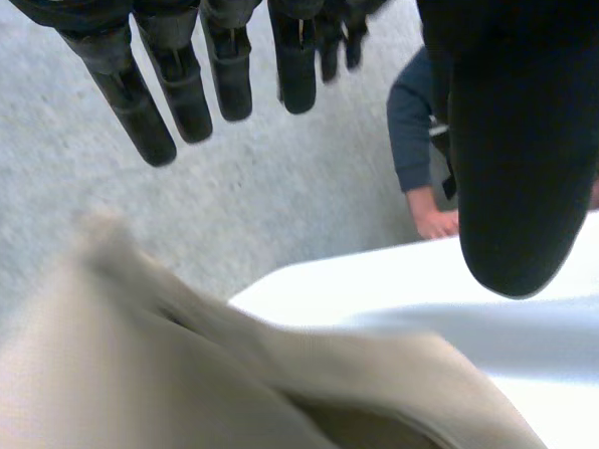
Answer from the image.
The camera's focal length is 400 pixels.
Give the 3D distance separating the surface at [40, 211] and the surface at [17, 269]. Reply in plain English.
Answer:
About 9.2 cm.
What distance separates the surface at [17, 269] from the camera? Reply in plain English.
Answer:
Close to 56.2 cm.
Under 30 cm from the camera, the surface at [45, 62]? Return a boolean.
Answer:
False
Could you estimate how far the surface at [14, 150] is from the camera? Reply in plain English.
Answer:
Somewhere near 58.9 cm.
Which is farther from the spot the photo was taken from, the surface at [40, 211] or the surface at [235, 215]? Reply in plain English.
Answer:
The farther one is the surface at [235, 215].
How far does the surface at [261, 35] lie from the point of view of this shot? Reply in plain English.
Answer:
Close to 101.5 cm.
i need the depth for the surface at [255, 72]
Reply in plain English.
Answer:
Close to 98.0 cm.
